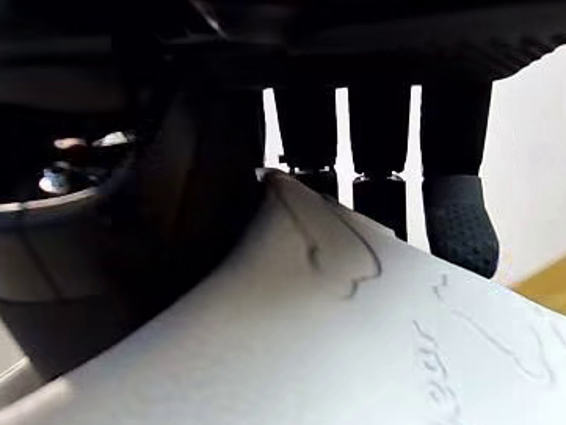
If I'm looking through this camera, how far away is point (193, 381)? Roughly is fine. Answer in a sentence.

It's roughly 6 cm from the lens.

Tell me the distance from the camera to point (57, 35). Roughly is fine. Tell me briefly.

Maybe 5 cm.

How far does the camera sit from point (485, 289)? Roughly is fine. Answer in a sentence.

It's roughly 9 cm from the lens.

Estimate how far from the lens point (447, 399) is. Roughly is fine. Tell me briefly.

Around 6 cm.

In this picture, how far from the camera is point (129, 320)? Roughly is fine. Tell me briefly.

Approximately 7 cm.

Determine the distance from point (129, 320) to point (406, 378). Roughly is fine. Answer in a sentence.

I get 4 cm.

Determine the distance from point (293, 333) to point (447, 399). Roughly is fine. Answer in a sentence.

I get 2 cm.

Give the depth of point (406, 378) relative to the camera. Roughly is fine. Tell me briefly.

Around 6 cm.

